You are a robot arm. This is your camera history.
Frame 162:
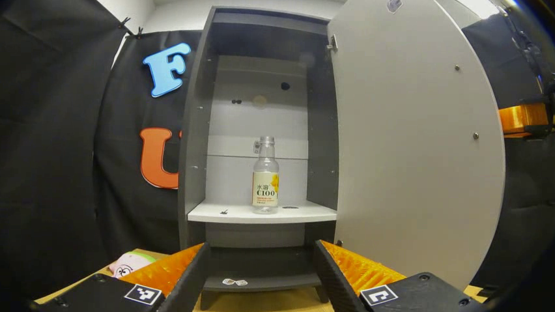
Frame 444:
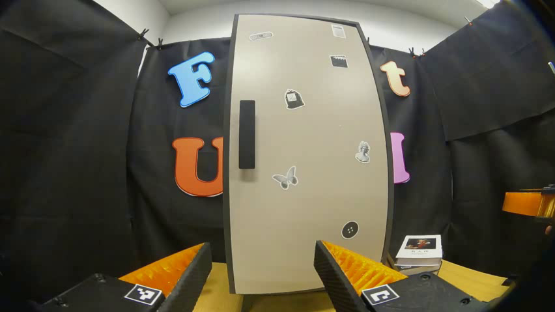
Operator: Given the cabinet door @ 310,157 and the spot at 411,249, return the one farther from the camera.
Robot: The spot at 411,249.
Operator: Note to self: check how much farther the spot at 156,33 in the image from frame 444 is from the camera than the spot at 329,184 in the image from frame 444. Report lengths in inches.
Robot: Approx. 34.2 in.
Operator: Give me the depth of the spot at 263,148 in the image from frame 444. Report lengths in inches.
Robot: Approx. 16.5 in.
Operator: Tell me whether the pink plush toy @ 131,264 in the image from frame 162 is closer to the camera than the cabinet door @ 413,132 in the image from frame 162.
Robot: No.
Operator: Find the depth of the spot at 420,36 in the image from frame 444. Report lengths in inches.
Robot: Approx. 48.4 in.
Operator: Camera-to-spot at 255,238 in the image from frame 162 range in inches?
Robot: Approx. 24.9 in.
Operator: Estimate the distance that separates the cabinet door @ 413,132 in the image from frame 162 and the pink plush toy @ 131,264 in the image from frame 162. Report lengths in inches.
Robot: Approx. 29.2 in.
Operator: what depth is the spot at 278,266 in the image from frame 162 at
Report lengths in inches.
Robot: Approx. 18.9 in.
